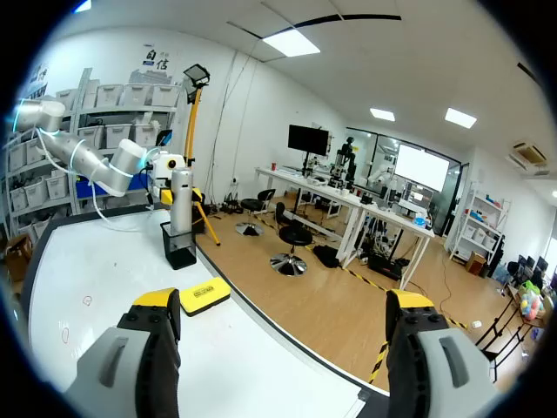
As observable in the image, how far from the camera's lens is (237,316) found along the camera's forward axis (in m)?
0.311

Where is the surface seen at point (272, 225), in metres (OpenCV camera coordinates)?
(-0.150, 0.170, 2.655)

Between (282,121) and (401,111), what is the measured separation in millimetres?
2697

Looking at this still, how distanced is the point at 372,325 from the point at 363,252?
120.0cm

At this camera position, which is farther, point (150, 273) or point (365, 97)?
point (365, 97)

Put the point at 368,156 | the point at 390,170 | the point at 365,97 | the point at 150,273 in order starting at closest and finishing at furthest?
1. the point at 150,273
2. the point at 390,170
3. the point at 365,97
4. the point at 368,156

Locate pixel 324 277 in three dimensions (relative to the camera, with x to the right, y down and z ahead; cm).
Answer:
(40.6, 63.4, 171.2)

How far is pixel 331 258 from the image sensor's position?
1.946 m

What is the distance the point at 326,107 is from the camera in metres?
4.257

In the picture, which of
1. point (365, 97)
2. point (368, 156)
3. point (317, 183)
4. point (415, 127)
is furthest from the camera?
point (368, 156)

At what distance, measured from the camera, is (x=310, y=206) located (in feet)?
12.863

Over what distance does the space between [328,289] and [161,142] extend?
2.221m

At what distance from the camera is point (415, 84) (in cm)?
172.8

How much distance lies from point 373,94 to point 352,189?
81.61 inches

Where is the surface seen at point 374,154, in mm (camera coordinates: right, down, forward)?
(2815, -1807, 4947)

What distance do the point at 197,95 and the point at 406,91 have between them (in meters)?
3.165

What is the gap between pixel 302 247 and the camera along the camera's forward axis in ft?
7.241

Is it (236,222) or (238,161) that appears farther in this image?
(238,161)

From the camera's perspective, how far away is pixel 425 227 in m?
1.351

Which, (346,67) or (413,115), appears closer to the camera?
(346,67)

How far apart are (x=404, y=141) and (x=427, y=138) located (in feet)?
2.608

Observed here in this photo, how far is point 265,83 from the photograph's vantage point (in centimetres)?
266.9

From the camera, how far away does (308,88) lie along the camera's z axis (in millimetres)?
3485
